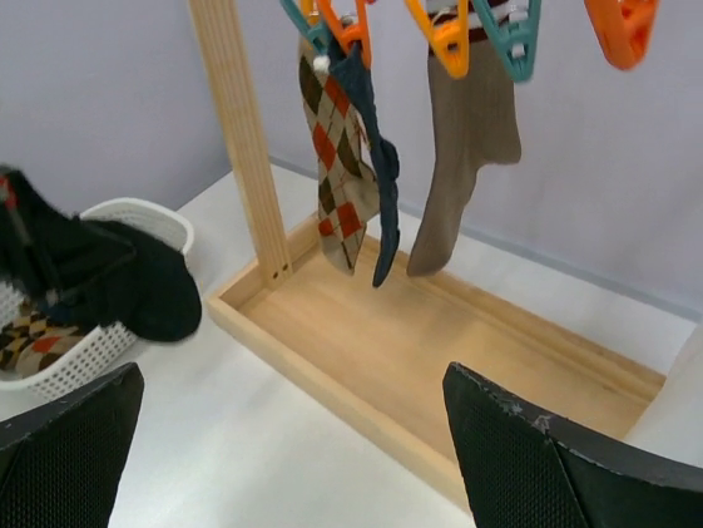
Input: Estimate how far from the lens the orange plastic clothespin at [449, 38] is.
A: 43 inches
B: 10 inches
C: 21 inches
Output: B
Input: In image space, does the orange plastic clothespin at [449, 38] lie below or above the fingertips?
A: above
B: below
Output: A
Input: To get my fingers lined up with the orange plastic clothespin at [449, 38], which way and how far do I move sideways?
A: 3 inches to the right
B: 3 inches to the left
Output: A
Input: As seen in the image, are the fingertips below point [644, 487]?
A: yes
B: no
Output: B
